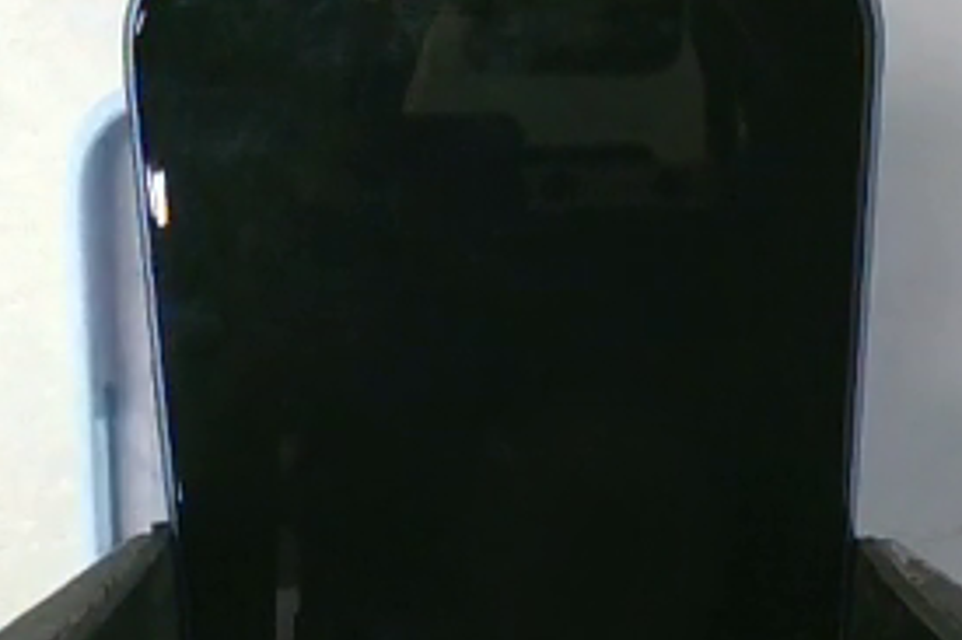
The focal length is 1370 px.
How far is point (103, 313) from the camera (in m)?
0.181
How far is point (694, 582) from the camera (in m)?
0.144
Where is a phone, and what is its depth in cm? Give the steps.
Location: (501, 190)
Edges: (175, 546), (850, 536)
Apparent size = √((850 - 175)² + (546 - 536)²) = 675 px
Real size ≈ 7.0 cm
Depth = focal length × real size / apparent size = 1370 × 7.0 / 675 = 14.2 cm
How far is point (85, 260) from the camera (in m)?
0.180
